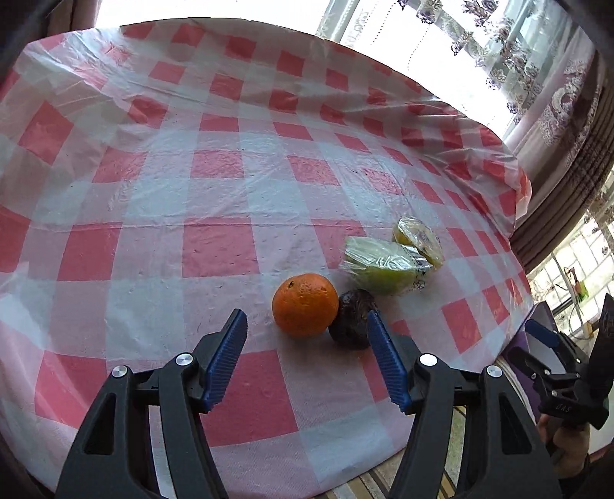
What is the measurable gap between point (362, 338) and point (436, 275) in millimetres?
148

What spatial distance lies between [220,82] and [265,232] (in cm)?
32.6

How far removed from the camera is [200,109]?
0.285 m

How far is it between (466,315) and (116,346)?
32.2 centimetres

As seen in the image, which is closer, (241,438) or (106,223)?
(241,438)

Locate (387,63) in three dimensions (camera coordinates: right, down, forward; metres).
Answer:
(0.227, -0.551, 0.487)

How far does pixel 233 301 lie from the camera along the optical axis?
151 mm

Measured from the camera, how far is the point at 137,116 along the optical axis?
209 mm

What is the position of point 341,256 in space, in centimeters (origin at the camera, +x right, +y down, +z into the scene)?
(2.9, 0.1, 20.6)

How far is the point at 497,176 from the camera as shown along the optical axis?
39.2cm

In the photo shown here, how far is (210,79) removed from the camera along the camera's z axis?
0.298m

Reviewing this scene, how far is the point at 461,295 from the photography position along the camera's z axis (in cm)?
23.7

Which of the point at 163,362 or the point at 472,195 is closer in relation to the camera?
the point at 163,362

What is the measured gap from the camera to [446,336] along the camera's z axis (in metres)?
0.193

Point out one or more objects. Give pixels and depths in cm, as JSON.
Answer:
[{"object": "red-and-white checked tablecloth", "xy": [215, 184], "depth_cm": 20.8}, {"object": "orange", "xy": [306, 305], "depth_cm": 12.8}, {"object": "dark round fruit", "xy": [351, 324], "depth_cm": 14.4}]

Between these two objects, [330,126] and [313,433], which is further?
[330,126]

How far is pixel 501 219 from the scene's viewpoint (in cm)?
40.1

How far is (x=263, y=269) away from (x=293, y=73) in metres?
0.436
